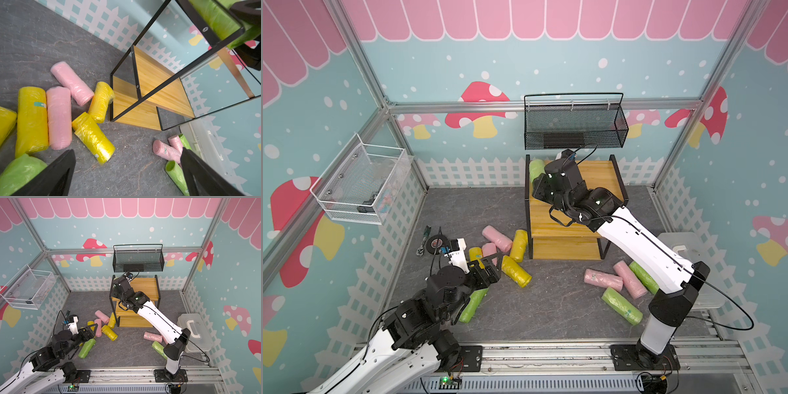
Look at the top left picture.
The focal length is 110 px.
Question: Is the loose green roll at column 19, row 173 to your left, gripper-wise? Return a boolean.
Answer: True

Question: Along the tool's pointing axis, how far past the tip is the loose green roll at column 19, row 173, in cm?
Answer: Approx. 4.6 centimeters.

